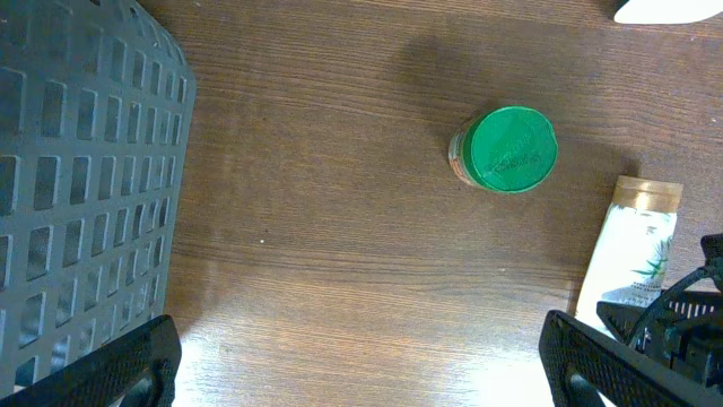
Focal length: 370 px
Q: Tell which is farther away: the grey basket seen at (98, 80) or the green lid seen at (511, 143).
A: The green lid
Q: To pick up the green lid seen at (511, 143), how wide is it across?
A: 6.9 cm
